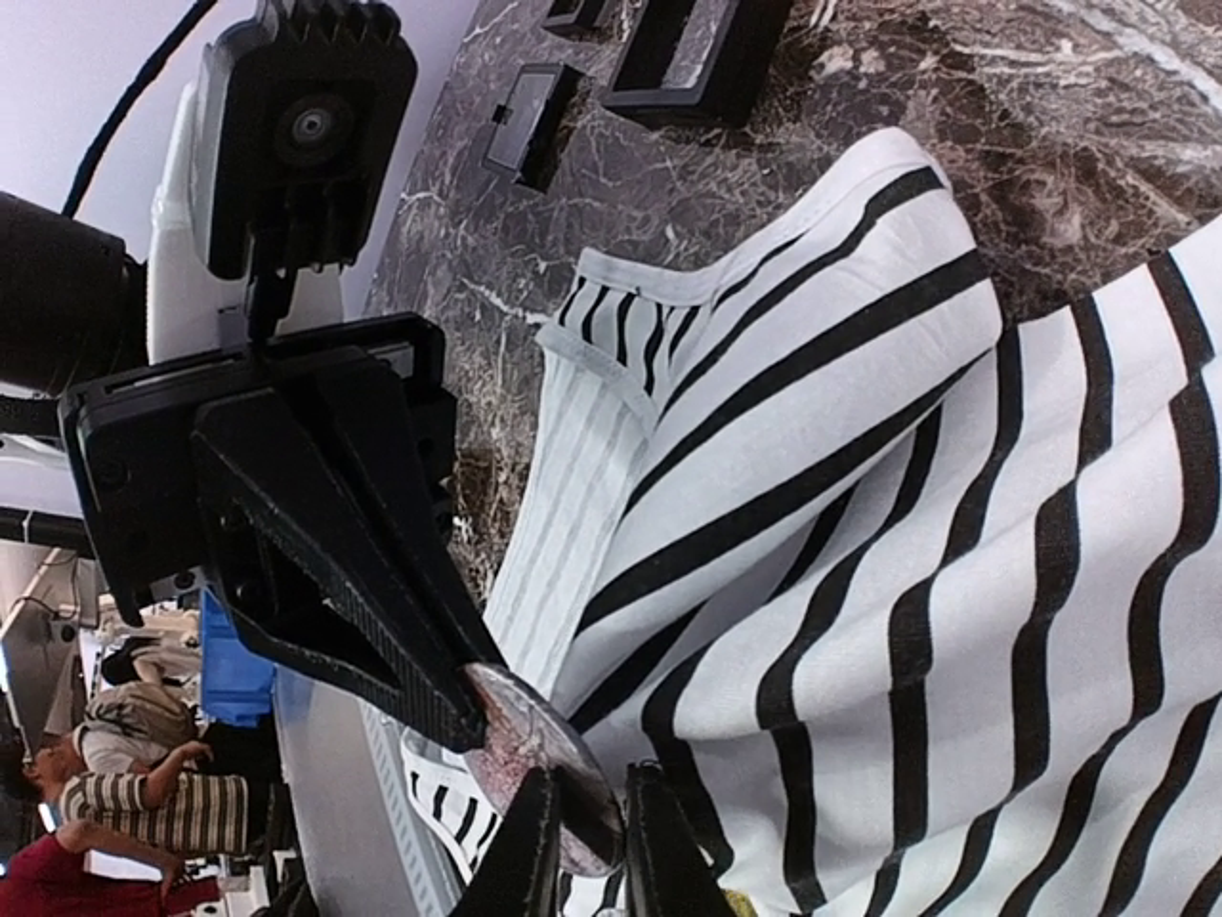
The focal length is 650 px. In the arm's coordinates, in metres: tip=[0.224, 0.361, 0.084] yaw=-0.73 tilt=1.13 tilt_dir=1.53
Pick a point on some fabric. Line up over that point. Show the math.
Fabric: at (863, 558)
Where the gripper would land: (595, 791)
Gap right in the picture: about 0.023 m
Gap up in the picture: about 0.038 m
Picture right, in the arm's axes = (cos(yaw), sin(yaw)) = (cos(-0.73), sin(-0.73)) = (0.745, -0.667)
Picture up, in the arm's axes = (-sin(yaw), cos(yaw)) = (0.667, 0.745)
Move = gap right * picture right + gap up * picture up = 0.023 * (0.745, -0.667) + 0.038 * (0.667, 0.745) = (0.042, 0.013) m
Goal = tip + move = (0.224, 0.361) + (0.042, 0.013) = (0.266, 0.374) m
Distance to move = sqrt(0.042^2 + 0.013^2) = 0.044 m
Lined up to begin with (within 0.02 m)? 0.044 >= 0.02, so no
